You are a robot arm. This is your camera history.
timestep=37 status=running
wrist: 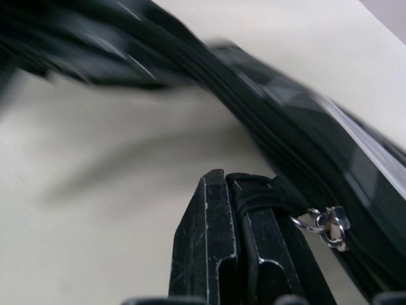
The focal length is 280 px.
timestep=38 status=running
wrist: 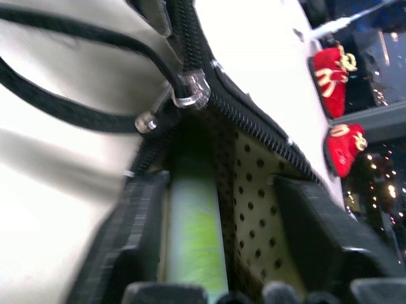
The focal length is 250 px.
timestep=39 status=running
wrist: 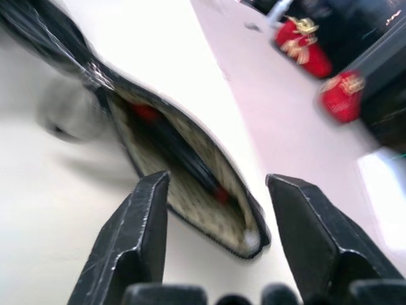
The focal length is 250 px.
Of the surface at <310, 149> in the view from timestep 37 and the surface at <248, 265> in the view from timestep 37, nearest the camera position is the surface at <248, 265> in the view from timestep 37.
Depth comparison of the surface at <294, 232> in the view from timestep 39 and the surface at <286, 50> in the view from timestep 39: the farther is the surface at <286, 50> in the view from timestep 39.
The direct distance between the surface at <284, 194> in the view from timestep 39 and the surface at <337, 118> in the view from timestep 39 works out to 54 centimetres.
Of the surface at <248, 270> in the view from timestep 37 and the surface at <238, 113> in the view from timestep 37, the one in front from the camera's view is the surface at <248, 270> in the view from timestep 37.
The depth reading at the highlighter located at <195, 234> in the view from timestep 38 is 9 centimetres.
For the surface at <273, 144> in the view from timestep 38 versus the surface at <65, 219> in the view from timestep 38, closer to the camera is the surface at <273, 144> in the view from timestep 38.
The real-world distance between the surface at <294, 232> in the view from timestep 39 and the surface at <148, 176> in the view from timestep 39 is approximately 5 centimetres.
